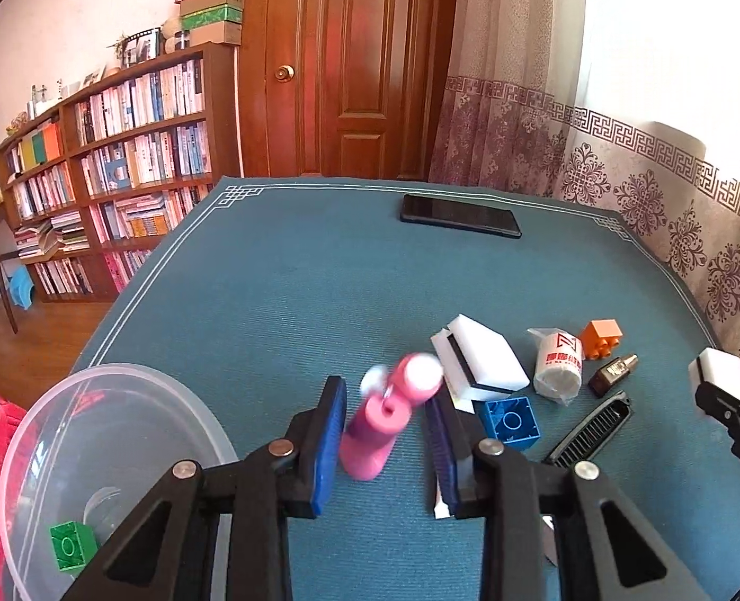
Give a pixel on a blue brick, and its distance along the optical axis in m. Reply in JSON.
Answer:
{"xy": [512, 423], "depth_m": 0.185}

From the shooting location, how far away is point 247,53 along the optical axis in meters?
0.916

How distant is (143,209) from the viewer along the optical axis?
3.694 feet

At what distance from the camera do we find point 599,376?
0.683ft

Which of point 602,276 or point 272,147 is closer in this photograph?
point 602,276

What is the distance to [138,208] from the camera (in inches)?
44.03

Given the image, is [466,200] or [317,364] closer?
[317,364]

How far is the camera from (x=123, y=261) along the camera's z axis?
1.249m

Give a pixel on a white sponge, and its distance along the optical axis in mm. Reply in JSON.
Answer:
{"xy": [478, 361], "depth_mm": 180}

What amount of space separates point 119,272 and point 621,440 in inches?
72.66

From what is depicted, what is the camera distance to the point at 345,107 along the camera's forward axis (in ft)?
3.593

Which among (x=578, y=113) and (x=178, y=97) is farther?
(x=178, y=97)

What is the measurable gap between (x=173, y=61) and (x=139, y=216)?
0.691 m

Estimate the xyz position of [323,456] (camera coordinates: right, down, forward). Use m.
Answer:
(-0.012, 0.039, 0.075)

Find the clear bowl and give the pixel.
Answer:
[36, 417]

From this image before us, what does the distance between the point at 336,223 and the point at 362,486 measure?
315mm

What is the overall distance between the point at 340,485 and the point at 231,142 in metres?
1.297

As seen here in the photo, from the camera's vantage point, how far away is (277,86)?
101.7 centimetres

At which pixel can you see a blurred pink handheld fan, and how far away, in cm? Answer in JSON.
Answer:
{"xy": [377, 417], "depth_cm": 10.2}

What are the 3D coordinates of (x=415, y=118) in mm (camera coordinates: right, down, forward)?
(171, -721, 1133)

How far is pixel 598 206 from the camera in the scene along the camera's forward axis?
52.4 cm
